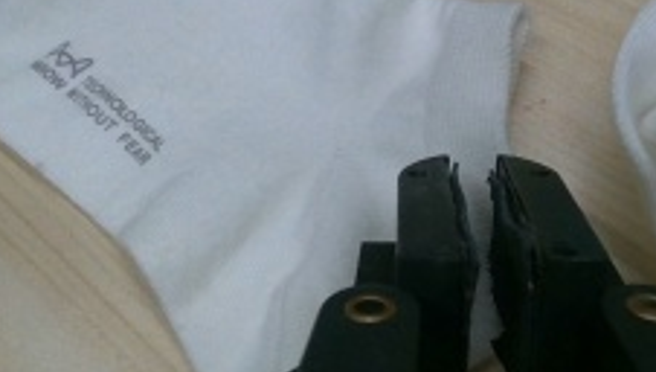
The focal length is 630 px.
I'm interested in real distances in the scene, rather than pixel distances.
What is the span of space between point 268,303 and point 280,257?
0.012 meters

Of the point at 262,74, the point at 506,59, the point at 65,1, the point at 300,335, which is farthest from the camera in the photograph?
the point at 65,1

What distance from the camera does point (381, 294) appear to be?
7.0 centimetres

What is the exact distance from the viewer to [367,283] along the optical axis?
7.3 centimetres

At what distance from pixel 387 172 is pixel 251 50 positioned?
0.057 m

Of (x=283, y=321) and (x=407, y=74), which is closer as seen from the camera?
(x=283, y=321)

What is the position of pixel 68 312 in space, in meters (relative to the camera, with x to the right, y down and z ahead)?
(-0.049, 0.024, 0.129)

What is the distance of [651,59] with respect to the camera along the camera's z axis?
3.97 inches

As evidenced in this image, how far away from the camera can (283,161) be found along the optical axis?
0.430 feet

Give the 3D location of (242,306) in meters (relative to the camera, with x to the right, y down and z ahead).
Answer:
(-0.015, 0.022, 0.120)

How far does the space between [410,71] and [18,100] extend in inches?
3.63

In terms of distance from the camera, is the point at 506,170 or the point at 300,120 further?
the point at 300,120

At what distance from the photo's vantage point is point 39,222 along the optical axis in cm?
14.0

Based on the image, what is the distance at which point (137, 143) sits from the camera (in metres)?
0.142

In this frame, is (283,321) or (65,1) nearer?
(283,321)

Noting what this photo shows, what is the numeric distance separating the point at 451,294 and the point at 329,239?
0.033m

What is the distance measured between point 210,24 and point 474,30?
0.064m

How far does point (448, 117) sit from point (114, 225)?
2.81 inches

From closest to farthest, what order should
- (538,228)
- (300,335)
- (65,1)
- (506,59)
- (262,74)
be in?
(538,228) < (300,335) < (506,59) < (262,74) < (65,1)

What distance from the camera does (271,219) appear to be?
0.126m

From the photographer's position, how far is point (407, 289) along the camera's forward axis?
72 millimetres

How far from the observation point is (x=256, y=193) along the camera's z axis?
0.130 metres

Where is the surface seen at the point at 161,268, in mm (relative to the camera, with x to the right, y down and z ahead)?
(-31, 16, 127)
